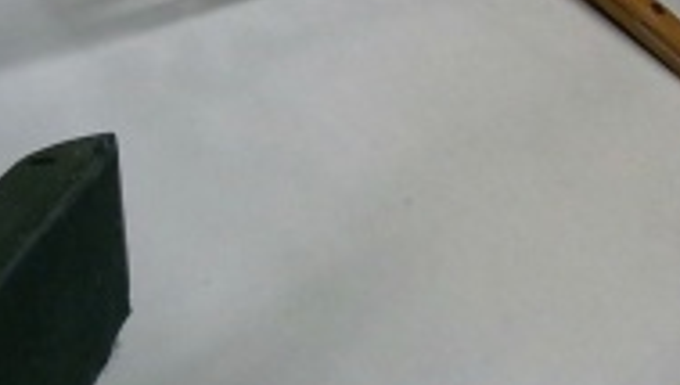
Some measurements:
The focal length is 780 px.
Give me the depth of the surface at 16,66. It's about 17.7 cm away.
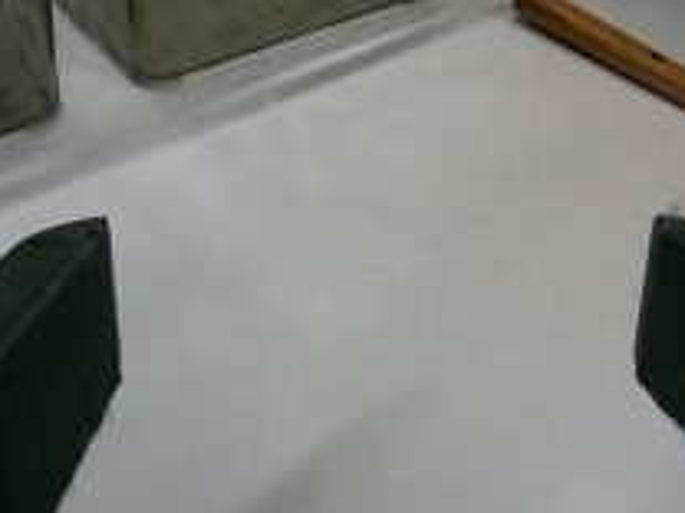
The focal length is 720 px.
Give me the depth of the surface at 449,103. It's about 25.2 cm away.
